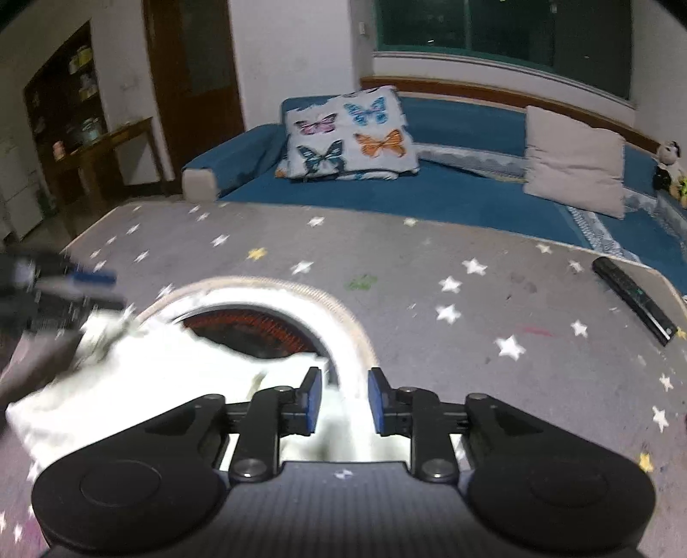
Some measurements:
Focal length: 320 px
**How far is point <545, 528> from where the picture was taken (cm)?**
3.0

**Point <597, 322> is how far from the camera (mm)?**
277

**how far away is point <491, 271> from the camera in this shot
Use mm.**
357

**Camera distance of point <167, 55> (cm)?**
178.9

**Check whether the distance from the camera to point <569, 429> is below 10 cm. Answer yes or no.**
no

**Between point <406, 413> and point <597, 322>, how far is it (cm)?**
33.0

